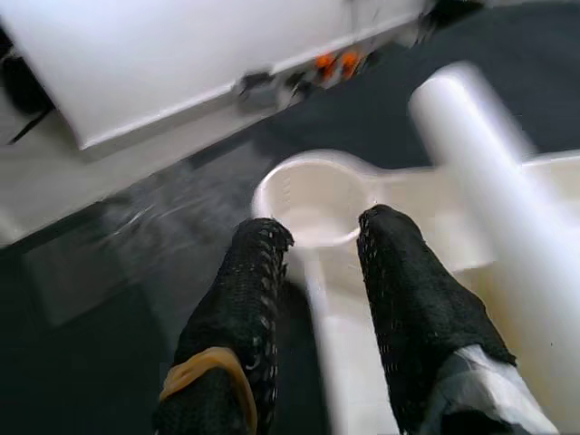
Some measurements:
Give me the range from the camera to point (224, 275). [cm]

7 centimetres from the camera.

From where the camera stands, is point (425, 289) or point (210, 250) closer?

Point (425, 289) is in front.

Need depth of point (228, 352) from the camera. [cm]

Somewhere near 6 centimetres.

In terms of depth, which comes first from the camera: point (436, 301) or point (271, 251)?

Going with point (436, 301).

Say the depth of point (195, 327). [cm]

It's 6 centimetres away.

